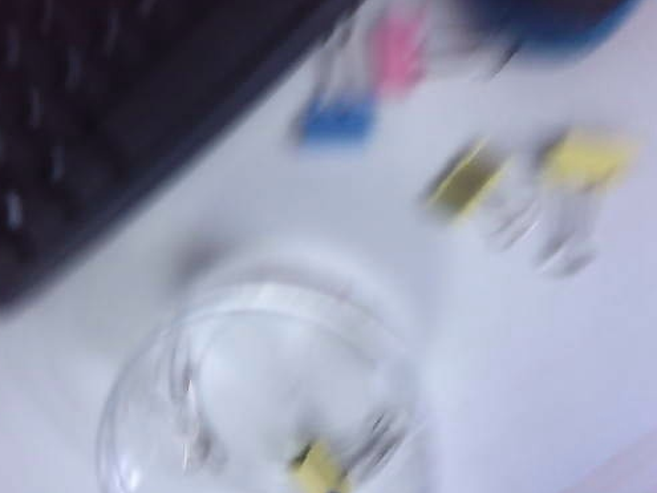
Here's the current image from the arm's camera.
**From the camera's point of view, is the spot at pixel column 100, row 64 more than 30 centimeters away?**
no

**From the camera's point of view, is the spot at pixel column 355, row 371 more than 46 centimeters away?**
no

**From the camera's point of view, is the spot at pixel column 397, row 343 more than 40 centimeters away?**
no

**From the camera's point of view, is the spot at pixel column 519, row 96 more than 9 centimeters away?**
yes

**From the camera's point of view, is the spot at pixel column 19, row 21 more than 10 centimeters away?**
yes

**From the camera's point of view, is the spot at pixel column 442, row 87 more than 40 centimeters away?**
no

